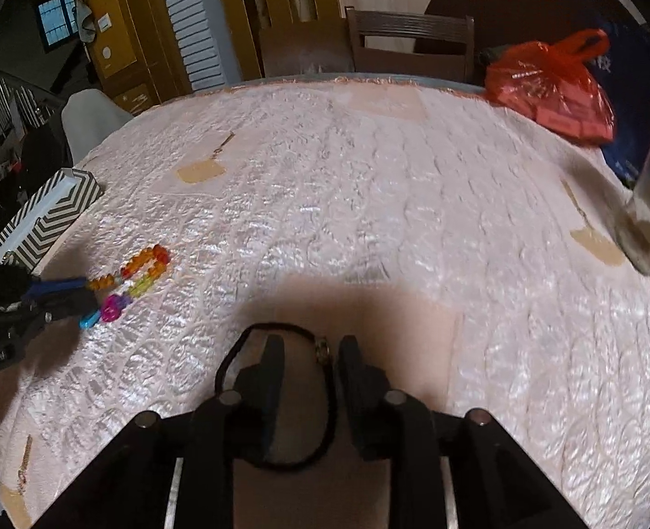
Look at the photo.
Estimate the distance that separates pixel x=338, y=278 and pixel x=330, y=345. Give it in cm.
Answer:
3.9 centimetres
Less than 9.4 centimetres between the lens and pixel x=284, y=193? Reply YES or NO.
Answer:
NO
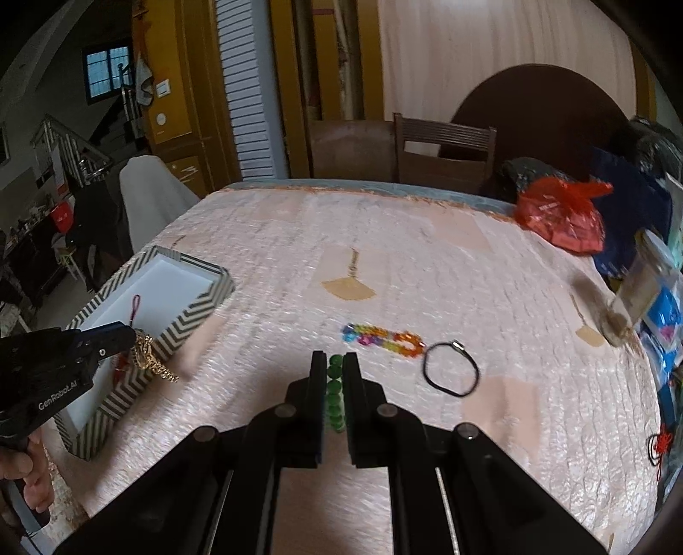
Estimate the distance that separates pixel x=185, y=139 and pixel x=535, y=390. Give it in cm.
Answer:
147.3 centimetres
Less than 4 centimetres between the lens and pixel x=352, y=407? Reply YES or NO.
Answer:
NO
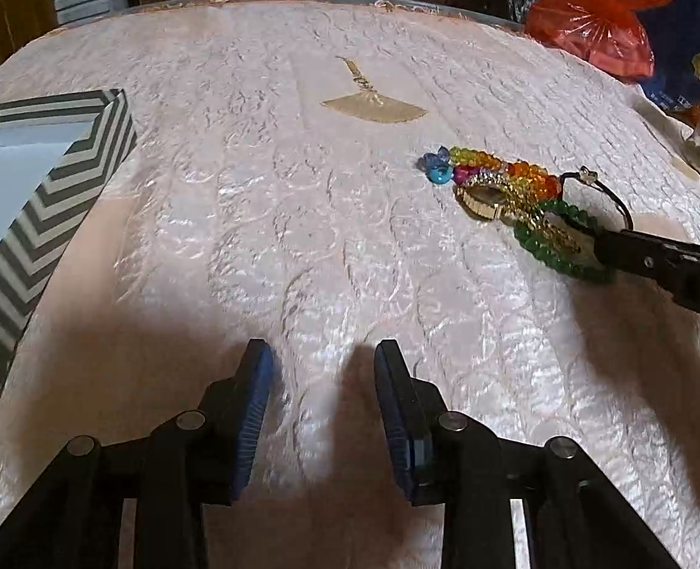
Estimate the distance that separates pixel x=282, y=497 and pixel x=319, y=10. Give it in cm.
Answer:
49.2 centimetres
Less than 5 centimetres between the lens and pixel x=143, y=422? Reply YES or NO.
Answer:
NO
